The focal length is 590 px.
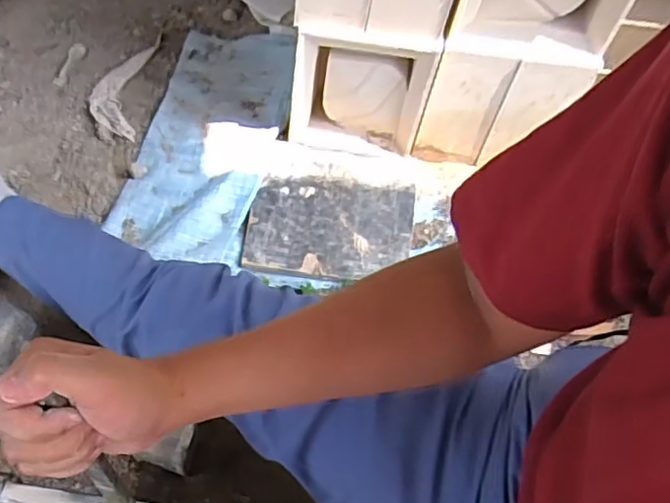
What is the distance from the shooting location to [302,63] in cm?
95.4

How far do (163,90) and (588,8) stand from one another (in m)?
0.693

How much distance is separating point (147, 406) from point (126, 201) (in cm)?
65.9

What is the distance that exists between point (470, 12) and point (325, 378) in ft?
2.213

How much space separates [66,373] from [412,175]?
0.822 metres

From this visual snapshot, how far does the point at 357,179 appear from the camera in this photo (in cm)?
101.7

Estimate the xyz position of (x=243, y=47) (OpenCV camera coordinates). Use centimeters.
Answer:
(-19.0, -39.2, 122.1)

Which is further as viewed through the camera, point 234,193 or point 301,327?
point 234,193

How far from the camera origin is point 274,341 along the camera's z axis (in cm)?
39.8

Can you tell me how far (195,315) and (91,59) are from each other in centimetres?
75.5

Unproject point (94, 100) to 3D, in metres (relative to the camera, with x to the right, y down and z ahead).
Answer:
(-0.447, -0.275, 1.077)

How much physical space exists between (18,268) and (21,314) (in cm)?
9.2

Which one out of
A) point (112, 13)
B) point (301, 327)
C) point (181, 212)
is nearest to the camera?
point (301, 327)

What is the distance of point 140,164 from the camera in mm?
974

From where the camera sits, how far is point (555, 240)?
13.71 inches

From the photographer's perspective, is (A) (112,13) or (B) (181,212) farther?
(A) (112,13)

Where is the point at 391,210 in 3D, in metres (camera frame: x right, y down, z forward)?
(0.080, -0.058, 0.984)

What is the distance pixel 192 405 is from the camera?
14.42 inches

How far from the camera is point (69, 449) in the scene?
1.048ft

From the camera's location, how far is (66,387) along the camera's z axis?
29.2cm

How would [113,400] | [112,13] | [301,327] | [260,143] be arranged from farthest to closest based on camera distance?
[112,13] > [260,143] > [301,327] > [113,400]

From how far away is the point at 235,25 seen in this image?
4.117 ft
